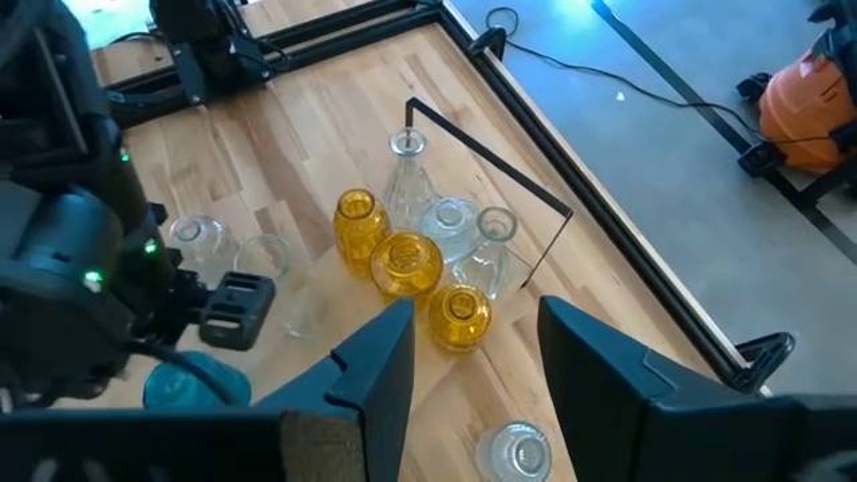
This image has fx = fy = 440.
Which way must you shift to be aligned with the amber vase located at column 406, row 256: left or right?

Easy: left.

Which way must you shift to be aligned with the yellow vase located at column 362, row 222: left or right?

Easy: left.

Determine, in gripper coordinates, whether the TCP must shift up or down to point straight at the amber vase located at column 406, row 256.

The gripper should go down.

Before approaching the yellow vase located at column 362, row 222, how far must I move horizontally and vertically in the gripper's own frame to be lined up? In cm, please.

You'd move 8.4 centimeters left and 7.6 centimeters down.

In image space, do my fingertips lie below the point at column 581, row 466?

No.

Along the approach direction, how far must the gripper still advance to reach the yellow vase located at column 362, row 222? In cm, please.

Around 30.5 centimeters forward.

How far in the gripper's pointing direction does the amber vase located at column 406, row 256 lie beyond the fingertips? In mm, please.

Looks like 289 millimeters.

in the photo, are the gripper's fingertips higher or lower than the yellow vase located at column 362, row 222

The gripper's fingertips are lower in the photo.

